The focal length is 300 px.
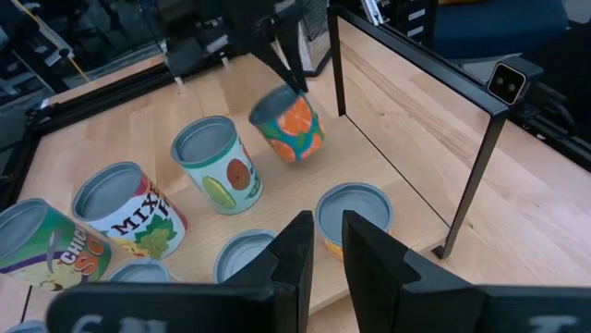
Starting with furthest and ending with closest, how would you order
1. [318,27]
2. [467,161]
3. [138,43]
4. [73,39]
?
1. [138,43]
2. [73,39]
3. [318,27]
4. [467,161]

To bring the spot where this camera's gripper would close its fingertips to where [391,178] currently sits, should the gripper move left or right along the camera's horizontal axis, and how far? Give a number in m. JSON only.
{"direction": "right", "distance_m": 0.086}

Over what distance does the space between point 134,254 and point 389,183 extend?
263mm

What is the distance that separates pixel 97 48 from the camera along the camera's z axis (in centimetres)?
278.3

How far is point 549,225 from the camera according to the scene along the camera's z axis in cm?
28.9

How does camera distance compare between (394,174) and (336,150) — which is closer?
(394,174)

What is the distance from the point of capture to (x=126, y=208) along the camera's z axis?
25.1 centimetres

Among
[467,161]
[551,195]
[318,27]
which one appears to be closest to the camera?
[551,195]

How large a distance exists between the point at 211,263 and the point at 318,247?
0.105m

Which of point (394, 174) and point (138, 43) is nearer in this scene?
point (394, 174)

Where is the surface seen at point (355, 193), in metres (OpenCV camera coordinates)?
(0.051, 0.021, 0.271)

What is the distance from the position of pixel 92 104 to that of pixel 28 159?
15.4cm

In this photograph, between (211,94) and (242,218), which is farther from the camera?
(211,94)

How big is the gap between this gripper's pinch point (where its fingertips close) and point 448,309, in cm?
6.8

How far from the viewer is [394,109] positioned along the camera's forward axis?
17.48 inches

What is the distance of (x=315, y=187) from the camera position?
0.321 metres

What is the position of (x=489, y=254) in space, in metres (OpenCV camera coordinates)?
(0.183, 0.081, 0.283)

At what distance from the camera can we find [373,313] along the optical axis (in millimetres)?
73

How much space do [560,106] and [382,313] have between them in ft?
1.374

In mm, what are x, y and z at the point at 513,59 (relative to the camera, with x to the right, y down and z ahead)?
(272, -139, 374)

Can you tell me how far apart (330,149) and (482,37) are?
1.002 meters

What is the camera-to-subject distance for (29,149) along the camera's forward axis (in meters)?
0.568

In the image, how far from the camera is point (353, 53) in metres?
0.571

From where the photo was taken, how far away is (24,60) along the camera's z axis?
1.760 meters

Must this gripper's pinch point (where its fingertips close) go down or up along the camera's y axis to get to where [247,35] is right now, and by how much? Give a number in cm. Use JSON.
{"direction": "up", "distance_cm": 13.6}

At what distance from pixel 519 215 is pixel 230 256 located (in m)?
0.288

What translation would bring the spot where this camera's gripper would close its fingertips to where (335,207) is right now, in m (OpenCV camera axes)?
(0.023, 0.014, 0.157)
